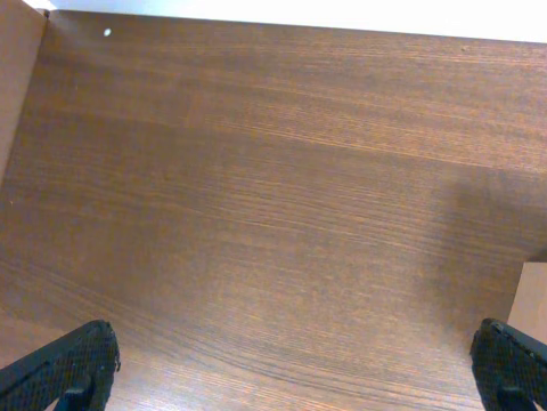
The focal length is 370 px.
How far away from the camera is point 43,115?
526mm

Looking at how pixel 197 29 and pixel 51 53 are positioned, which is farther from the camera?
pixel 51 53

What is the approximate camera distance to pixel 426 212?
39.4 centimetres

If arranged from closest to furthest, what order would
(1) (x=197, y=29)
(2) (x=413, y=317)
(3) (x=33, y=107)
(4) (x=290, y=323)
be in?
(2) (x=413, y=317)
(4) (x=290, y=323)
(1) (x=197, y=29)
(3) (x=33, y=107)

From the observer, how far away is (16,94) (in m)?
0.527

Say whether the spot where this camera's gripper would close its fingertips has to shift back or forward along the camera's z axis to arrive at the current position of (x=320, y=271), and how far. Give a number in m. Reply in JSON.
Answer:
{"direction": "forward", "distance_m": 0.316}

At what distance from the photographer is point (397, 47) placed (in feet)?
1.404

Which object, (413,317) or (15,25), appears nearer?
(413,317)

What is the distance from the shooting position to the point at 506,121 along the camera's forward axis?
38.8 cm

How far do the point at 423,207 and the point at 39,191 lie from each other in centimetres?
48.9

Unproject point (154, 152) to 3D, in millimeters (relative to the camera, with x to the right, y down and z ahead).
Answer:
(-150, -67, 479)

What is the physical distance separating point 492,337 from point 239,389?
0.382 m

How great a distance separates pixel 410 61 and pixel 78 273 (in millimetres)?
482

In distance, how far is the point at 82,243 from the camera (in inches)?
19.02

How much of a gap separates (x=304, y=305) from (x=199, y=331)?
12.6 cm

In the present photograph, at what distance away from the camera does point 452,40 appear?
414 millimetres

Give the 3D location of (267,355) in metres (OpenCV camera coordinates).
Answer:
(-0.006, 0.166, 0.411)

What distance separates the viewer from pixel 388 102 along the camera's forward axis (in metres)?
0.421

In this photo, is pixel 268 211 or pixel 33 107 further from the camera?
pixel 33 107

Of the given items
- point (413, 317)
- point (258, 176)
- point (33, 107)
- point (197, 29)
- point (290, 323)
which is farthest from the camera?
point (33, 107)

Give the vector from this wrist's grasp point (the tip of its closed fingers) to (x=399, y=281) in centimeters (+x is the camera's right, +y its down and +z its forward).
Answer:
(13.1, 4.8, 29.5)

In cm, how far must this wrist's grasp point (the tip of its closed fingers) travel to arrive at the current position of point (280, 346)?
33.7

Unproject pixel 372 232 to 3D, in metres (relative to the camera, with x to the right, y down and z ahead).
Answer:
(0.110, 0.030, 0.404)

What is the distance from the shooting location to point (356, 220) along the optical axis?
41.0 cm

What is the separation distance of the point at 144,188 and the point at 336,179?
24.0 cm

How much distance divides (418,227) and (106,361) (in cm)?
36.0

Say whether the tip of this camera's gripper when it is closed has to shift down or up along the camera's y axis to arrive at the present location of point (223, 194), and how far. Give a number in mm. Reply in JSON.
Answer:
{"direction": "up", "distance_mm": 47}
